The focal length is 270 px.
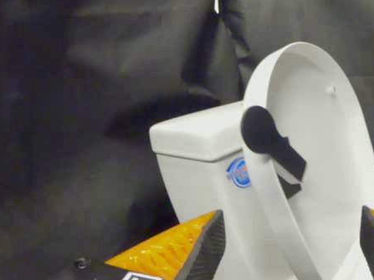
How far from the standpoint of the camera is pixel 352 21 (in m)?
0.541

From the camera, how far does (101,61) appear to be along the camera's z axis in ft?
1.386

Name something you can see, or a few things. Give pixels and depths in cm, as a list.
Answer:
- tank (195, 149): 30.1 cm

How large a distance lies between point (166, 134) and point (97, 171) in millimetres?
166

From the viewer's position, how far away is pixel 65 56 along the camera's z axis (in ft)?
1.291

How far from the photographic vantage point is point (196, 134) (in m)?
0.294

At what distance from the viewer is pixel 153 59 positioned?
467 millimetres

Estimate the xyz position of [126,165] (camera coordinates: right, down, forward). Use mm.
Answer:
(-103, 49, 446)

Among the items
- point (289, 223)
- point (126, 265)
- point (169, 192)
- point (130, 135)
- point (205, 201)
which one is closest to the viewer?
point (126, 265)

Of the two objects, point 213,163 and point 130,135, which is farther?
point 130,135

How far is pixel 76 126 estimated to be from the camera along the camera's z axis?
0.412m

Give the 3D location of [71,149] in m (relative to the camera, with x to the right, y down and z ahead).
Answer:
(-0.188, 0.021, 0.409)

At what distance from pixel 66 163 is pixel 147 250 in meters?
0.335

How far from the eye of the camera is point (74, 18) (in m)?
0.397

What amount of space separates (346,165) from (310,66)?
0.815 feet

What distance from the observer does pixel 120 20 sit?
0.445 metres

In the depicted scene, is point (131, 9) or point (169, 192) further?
point (131, 9)

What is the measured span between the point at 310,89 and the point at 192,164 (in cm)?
24.3
